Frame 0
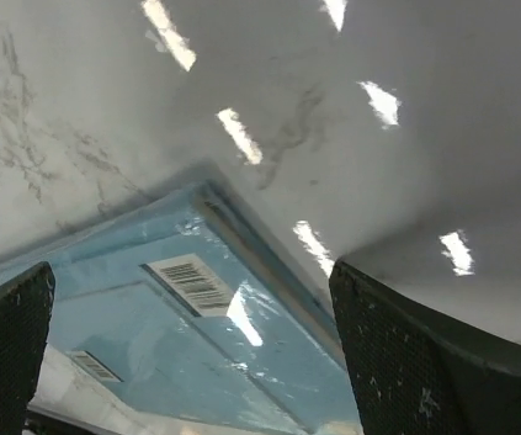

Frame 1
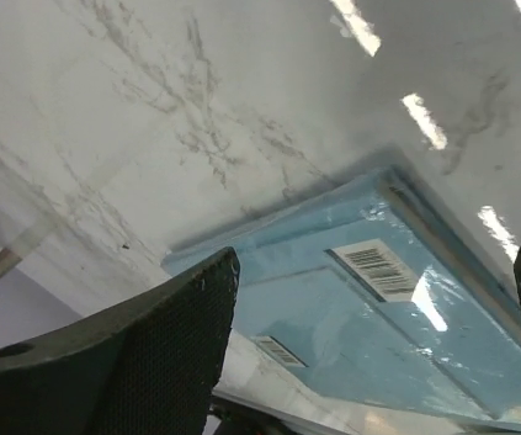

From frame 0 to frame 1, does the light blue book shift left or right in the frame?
right
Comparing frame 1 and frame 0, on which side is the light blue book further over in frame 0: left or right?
left
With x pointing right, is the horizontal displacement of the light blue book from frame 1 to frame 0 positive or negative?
negative
